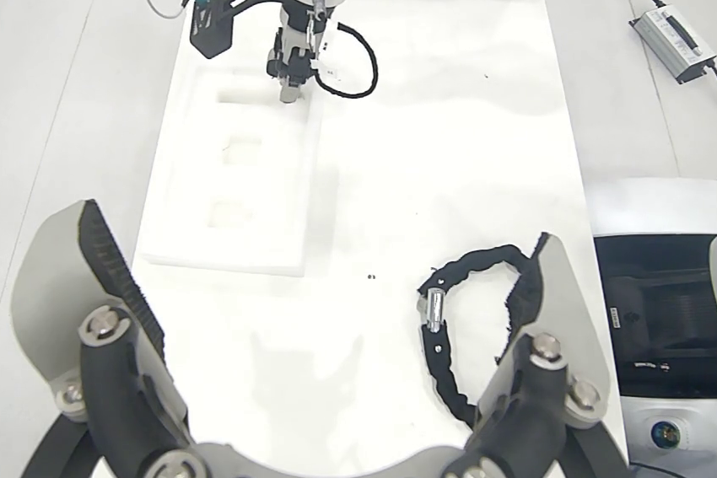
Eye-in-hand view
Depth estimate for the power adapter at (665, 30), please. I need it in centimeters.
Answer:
132.9 centimeters.
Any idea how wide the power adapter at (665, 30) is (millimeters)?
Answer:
152 millimeters.
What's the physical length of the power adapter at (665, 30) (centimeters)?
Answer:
28.5 centimeters.
